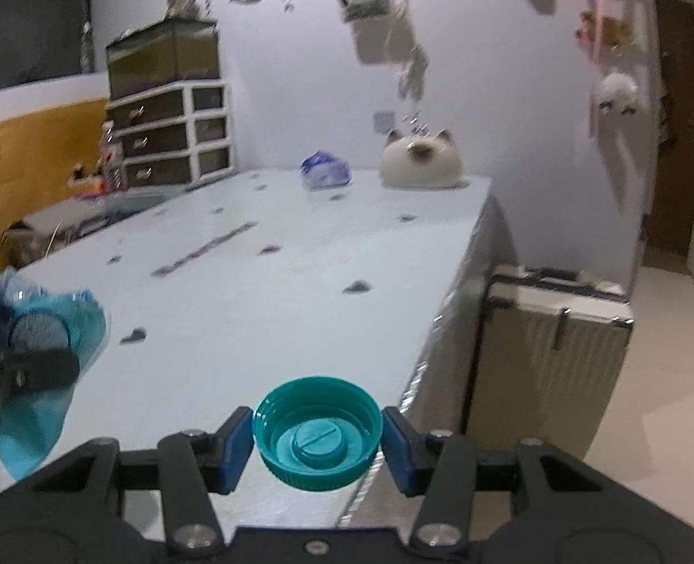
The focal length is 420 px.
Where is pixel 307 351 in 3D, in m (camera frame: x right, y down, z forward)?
(-0.031, 0.054, 0.324)

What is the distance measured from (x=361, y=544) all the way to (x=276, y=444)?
0.281 feet

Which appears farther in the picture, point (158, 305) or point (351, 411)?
point (158, 305)

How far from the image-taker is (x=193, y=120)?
3.281ft

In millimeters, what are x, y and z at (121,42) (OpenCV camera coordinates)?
(-645, -726, 952)

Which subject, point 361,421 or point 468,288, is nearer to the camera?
point 361,421

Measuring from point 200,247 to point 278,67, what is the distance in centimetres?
71.6

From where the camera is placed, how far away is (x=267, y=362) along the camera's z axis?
0.313m

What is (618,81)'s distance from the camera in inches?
26.95

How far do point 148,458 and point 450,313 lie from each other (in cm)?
33.9

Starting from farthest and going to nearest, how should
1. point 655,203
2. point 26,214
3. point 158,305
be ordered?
point 655,203
point 26,214
point 158,305

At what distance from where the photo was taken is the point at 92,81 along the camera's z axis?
1.188 m

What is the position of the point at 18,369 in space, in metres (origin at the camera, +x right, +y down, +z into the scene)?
(-0.119, 0.029, 0.114)

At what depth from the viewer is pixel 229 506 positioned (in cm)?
18.8

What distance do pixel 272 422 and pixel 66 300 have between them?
114 millimetres

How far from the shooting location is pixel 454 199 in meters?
0.748

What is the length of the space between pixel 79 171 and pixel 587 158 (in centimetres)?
153.0

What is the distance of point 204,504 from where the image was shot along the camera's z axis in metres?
0.062

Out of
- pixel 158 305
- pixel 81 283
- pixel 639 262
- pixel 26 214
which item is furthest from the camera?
pixel 26 214

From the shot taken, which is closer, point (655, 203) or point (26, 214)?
point (26, 214)

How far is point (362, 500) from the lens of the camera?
196 millimetres

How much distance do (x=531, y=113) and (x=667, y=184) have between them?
2.350m

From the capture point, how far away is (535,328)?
814 mm
